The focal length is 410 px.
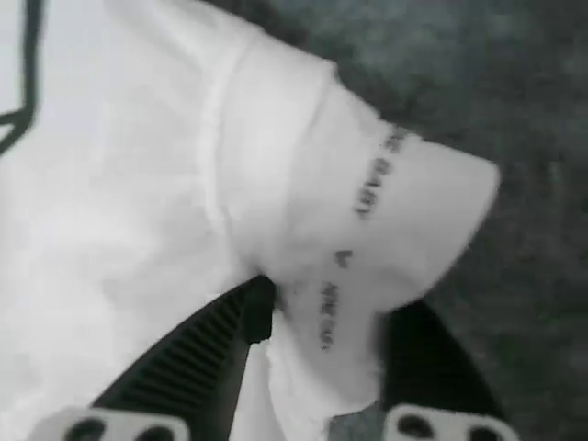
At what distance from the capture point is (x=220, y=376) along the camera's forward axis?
9.0 cm

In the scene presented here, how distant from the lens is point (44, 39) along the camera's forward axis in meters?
0.095

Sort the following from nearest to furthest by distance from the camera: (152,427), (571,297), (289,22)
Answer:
1. (152,427)
2. (289,22)
3. (571,297)

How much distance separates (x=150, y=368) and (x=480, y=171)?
8.9cm

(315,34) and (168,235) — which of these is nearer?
(315,34)

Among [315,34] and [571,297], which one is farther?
[571,297]

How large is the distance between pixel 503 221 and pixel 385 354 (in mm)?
47

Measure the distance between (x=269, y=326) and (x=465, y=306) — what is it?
56mm

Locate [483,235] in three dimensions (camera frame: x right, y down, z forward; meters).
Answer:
(0.048, 0.004, 0.110)

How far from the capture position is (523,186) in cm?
10.6

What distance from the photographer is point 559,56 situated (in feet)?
0.315

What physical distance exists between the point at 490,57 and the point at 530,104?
0.015m

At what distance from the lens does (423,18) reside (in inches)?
3.66

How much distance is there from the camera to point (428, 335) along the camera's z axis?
101 millimetres

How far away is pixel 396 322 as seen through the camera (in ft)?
0.352

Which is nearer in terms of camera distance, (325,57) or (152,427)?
(152,427)

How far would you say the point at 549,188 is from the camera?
0.106 metres

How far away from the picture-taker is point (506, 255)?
11.3cm

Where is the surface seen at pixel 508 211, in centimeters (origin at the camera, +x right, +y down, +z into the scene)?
(5.3, -0.2, 10.8)

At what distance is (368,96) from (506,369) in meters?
0.091

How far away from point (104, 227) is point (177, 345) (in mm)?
48

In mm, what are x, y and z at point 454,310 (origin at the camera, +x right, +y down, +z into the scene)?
(43, 26, 118)

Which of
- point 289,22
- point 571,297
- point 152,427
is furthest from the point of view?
point 571,297
